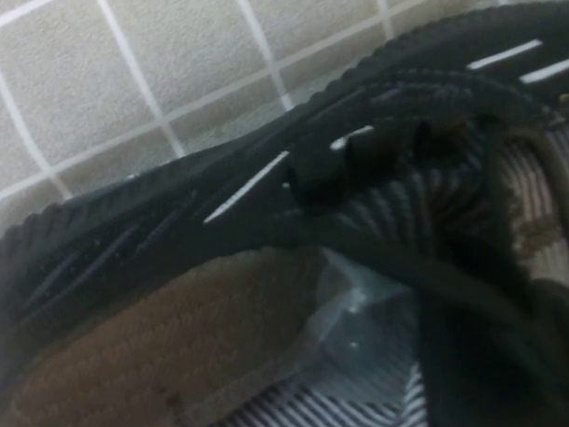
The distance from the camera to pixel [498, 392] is 84 millimeters.
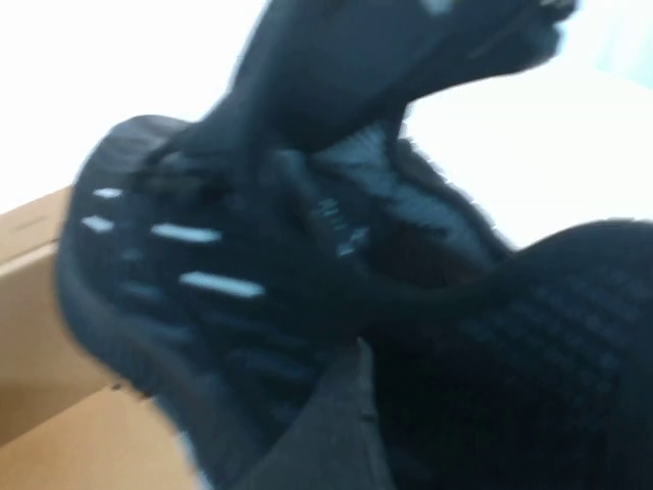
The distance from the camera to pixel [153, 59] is 553 millimeters.
